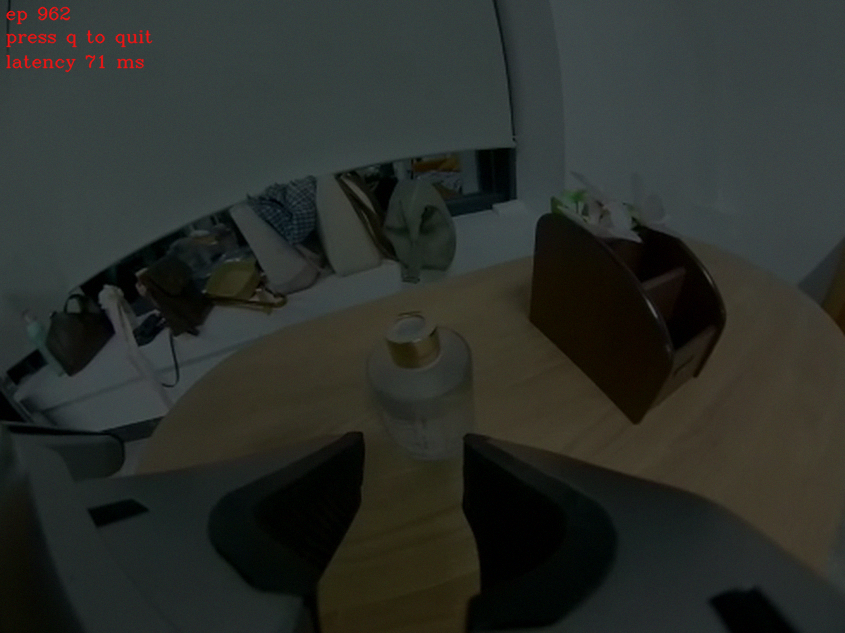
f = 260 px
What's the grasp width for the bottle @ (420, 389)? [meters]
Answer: 0.058
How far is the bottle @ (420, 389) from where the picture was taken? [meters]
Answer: 0.134
